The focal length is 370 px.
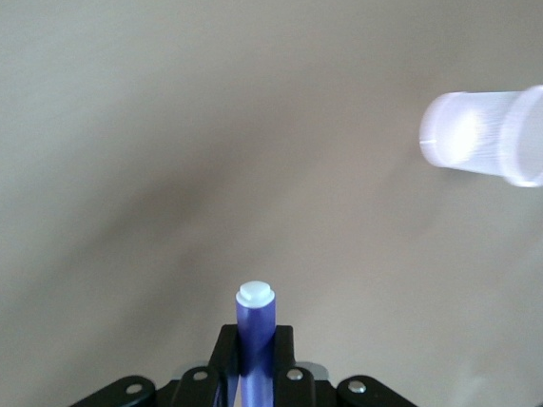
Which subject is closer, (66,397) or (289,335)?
(289,335)

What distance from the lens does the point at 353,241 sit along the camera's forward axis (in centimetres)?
37.7

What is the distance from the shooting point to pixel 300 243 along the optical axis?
0.352 m

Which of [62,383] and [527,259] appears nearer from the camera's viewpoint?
[62,383]

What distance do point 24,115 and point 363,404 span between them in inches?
10.22

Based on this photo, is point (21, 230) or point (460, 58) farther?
point (460, 58)

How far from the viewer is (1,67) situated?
23.1cm

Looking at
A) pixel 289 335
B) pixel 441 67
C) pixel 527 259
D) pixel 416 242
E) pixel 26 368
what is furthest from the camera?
pixel 527 259

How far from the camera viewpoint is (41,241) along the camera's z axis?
0.262 meters

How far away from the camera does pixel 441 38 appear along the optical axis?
1.187 feet

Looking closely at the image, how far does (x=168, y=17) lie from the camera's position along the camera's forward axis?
262 mm

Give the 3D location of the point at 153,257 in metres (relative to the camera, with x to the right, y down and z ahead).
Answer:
(-0.095, 0.043, 0.297)

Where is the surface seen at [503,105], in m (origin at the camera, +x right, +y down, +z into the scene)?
(0.197, -0.084, 0.308)

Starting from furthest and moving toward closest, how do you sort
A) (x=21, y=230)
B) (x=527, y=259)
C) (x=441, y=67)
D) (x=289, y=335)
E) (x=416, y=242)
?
(x=527, y=259)
(x=416, y=242)
(x=441, y=67)
(x=21, y=230)
(x=289, y=335)

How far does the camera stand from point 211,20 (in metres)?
0.273

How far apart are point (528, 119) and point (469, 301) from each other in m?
0.264

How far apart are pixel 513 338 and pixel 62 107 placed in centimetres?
65.1

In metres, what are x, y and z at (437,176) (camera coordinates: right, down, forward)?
(0.185, -0.030, 0.404)

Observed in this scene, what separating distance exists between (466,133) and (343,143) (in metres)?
0.114

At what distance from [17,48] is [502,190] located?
509 millimetres

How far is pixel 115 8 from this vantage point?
0.248 metres

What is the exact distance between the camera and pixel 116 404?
10.2 cm

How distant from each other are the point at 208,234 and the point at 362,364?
255mm
